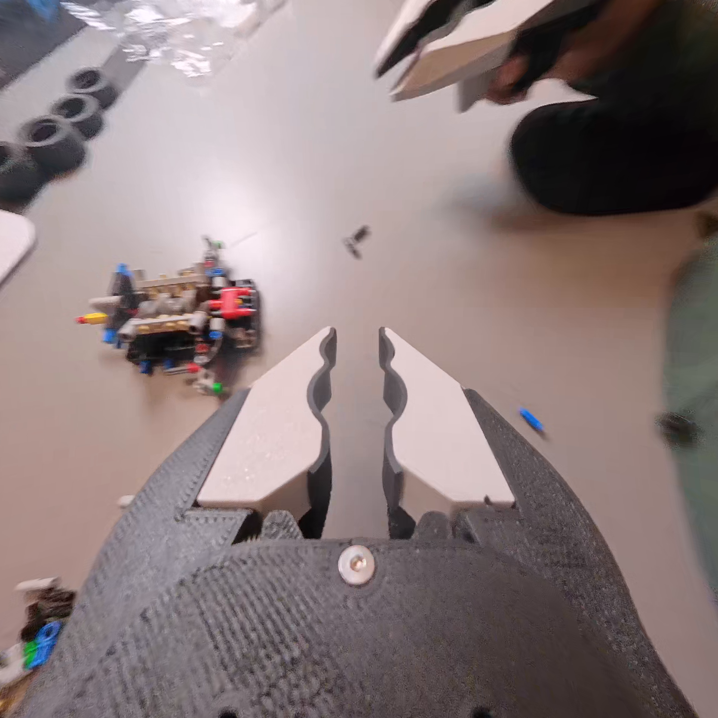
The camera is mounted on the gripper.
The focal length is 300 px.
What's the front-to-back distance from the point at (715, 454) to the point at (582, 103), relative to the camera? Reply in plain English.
4.1 in farther.
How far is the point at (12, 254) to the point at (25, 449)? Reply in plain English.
Close to 6.2 in.
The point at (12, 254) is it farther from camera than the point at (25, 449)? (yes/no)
Yes.
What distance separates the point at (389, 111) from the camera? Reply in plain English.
Its depth is about 12.1 in.
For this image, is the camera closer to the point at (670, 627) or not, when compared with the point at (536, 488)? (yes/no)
No.
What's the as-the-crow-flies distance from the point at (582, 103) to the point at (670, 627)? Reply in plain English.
I get 16.1 in.
